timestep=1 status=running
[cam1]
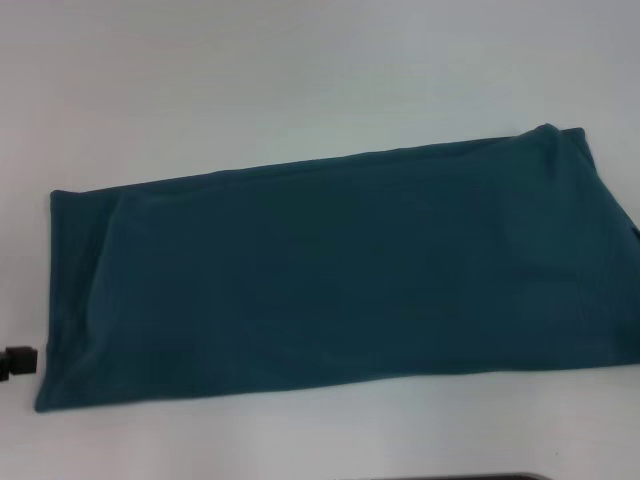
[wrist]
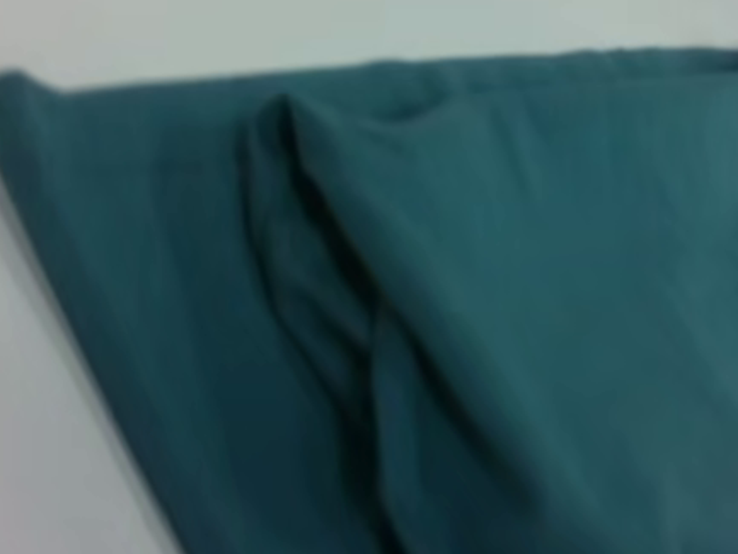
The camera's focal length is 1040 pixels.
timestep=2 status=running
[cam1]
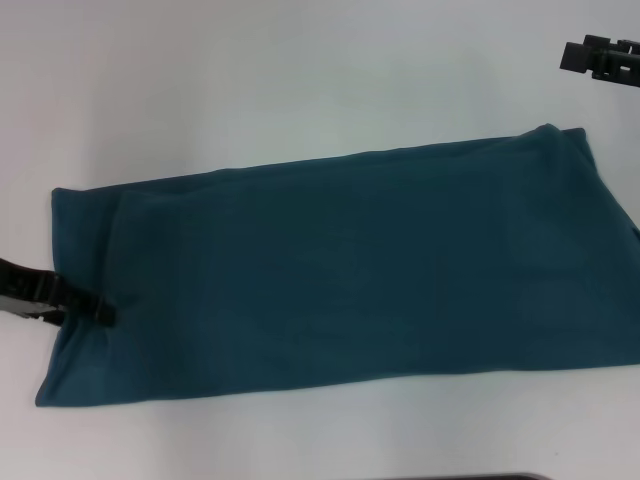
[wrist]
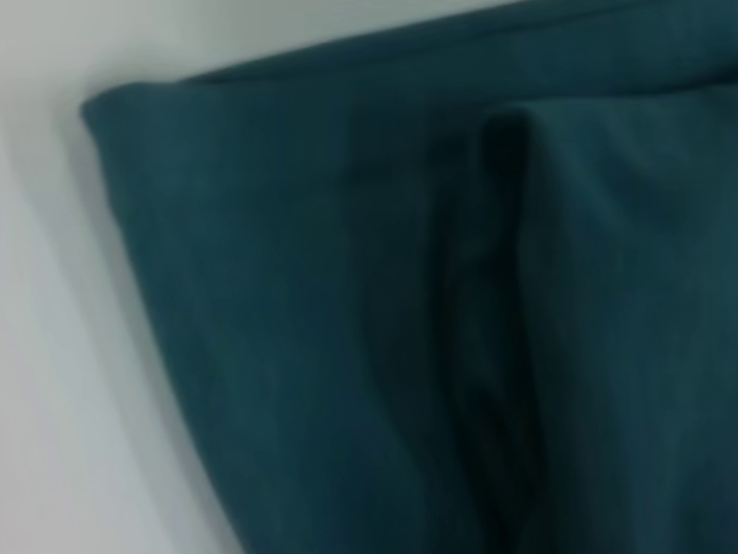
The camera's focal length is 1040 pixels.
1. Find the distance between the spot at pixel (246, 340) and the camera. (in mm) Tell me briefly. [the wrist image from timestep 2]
Estimated at 181 millimetres.
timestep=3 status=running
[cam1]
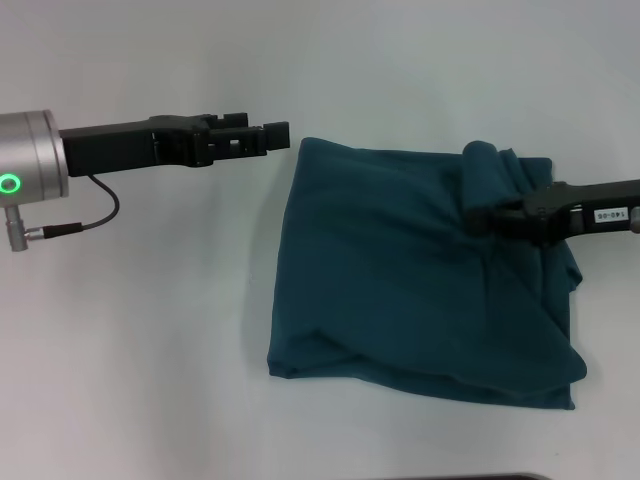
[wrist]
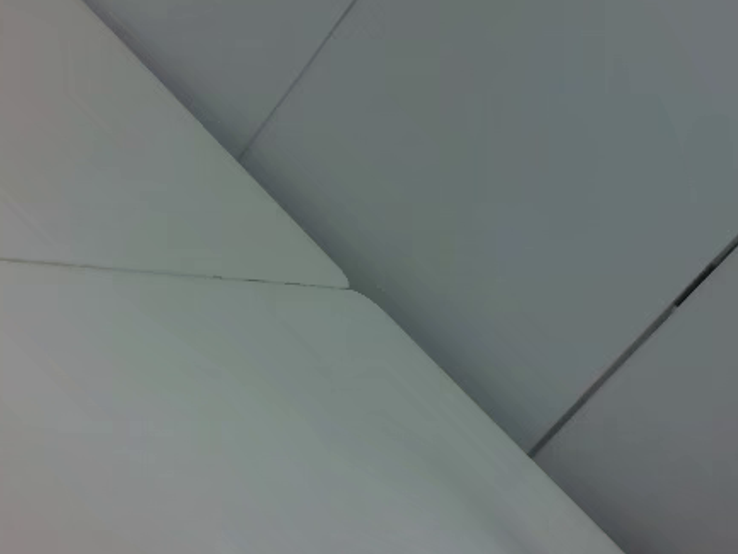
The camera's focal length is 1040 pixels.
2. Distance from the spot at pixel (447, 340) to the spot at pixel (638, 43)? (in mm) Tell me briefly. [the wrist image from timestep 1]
Best guess: 318 millimetres.
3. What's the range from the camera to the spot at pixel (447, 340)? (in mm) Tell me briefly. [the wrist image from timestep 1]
Maybe 261 millimetres.
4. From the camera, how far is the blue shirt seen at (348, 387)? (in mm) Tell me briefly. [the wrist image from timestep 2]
190 millimetres, roughly.
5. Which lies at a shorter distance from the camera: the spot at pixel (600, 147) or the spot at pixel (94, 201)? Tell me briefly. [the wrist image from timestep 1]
The spot at pixel (94, 201), it seems.
